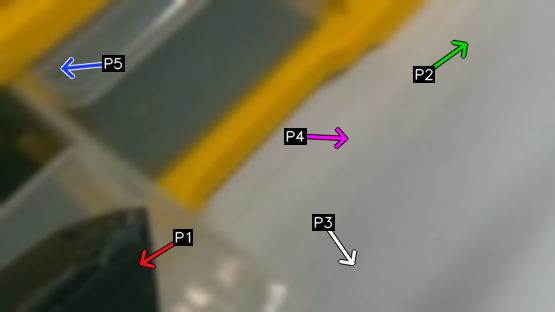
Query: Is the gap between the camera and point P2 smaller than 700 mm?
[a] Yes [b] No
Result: a
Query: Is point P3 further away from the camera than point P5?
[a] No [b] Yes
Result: b
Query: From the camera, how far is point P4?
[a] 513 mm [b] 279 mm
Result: b
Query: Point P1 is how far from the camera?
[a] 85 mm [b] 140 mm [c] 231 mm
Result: a
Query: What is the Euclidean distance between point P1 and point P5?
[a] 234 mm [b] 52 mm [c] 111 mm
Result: c
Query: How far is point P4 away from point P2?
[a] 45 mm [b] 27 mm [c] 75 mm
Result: c
